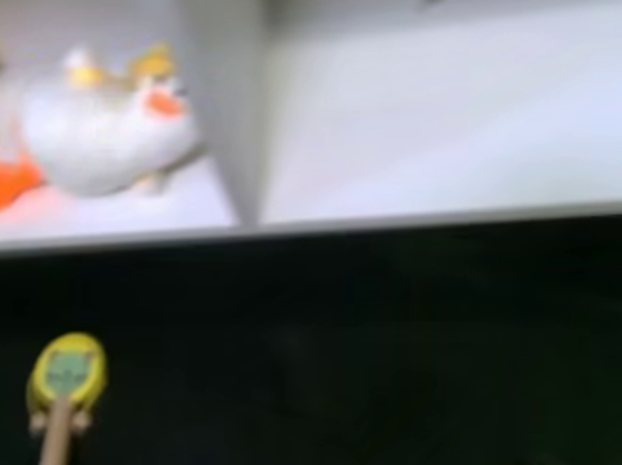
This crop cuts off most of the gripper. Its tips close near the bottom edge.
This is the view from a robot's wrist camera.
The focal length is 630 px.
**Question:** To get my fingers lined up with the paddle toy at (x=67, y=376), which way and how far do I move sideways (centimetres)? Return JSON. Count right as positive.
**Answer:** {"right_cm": -11.4}

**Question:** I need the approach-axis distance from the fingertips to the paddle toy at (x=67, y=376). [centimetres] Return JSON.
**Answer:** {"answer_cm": 27.6}

